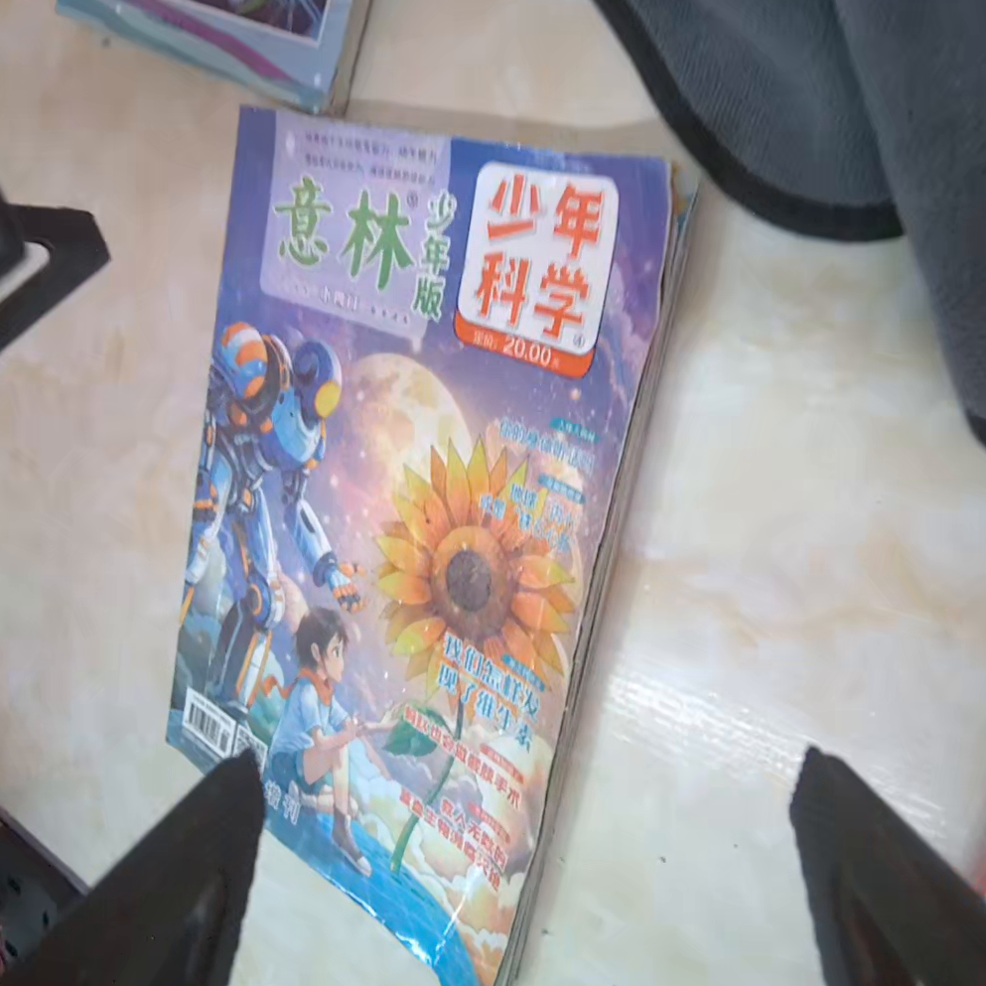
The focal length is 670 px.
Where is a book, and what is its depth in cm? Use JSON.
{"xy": [448, 280], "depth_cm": 21.9}
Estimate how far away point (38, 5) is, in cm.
33.8
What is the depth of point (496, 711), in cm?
21.6
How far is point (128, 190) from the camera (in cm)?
31.1
